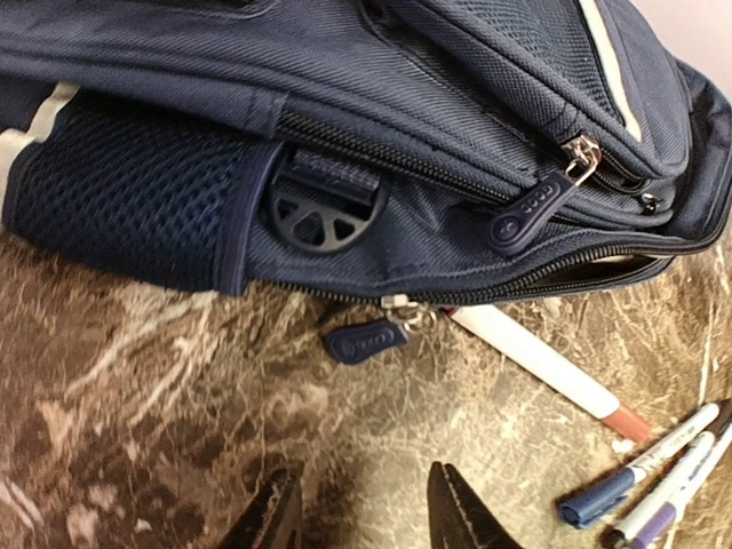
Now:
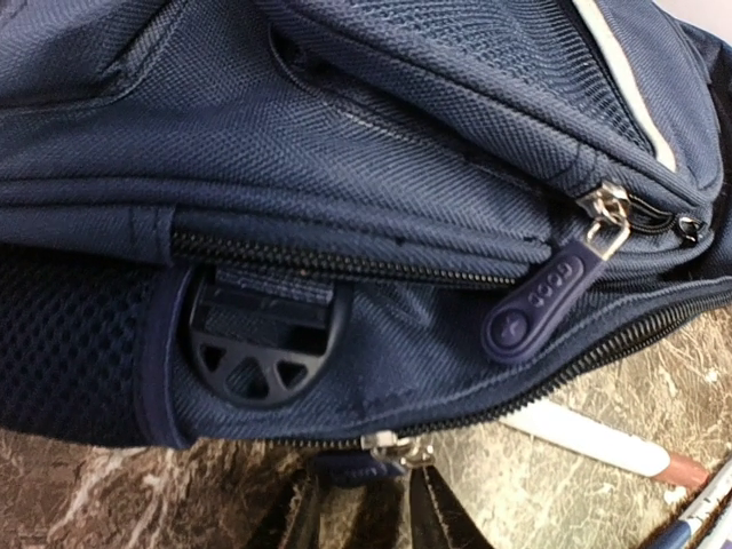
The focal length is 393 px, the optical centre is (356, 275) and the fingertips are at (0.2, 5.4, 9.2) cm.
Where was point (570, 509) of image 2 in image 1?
[531, 429]
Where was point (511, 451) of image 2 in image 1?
[486, 365]
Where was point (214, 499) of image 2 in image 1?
[236, 364]
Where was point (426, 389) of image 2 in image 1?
[434, 265]
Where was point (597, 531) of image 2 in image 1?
[553, 456]
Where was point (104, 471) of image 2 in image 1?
[138, 333]
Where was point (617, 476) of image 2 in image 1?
[572, 412]
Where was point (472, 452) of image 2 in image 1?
[454, 358]
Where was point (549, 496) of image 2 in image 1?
[514, 412]
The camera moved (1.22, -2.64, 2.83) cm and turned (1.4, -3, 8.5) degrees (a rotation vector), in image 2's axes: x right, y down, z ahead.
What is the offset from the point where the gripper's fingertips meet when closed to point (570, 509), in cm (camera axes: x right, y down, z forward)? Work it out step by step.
In image 1: (531, 429)
Lens distortion: too large to triangulate
Depth ~ 10.2 cm
Right of the camera ~ 7.2 cm
Down from the camera ~ 7.8 cm
Offset = (right, down, depth) - fingertips = (7.2, 7.8, 10.2) - (0.2, 5.4, 9.2) = (7.0, 2.4, 1.0) cm
Between the fingers? no
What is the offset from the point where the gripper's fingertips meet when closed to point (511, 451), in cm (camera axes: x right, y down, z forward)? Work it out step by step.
In image 1: (486, 365)
Lens distortion: too large to triangulate
Depth ~ 10.8 cm
Right of the camera ~ 4.9 cm
Down from the camera ~ 5.5 cm
Offset = (right, down, depth) - fingertips = (4.9, 5.5, 10.8) - (0.2, 5.4, 9.2) = (4.7, 0.1, 1.6) cm
Between the fingers? maybe
